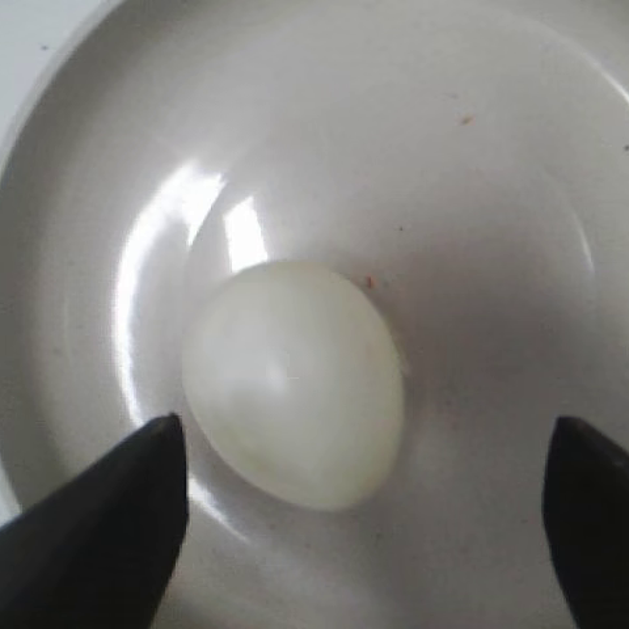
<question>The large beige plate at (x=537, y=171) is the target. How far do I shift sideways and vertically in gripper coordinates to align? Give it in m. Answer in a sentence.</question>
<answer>In gripper coordinates, pointing the fingers straight at the large beige plate at (x=537, y=171) calls for a shift of 0.049 metres right and 0.042 metres up.</answer>
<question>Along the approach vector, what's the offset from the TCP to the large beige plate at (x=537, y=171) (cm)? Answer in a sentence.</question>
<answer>For the fingertips to be even with the large beige plate at (x=537, y=171), the arm must advance 8.1 centimetres.</answer>
